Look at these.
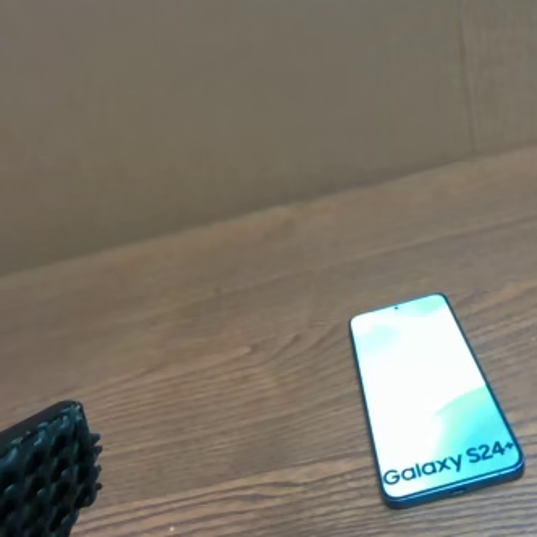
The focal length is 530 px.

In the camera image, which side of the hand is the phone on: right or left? right
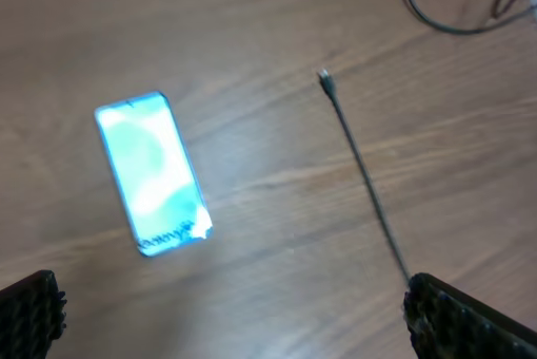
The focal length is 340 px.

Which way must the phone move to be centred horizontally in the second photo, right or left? right
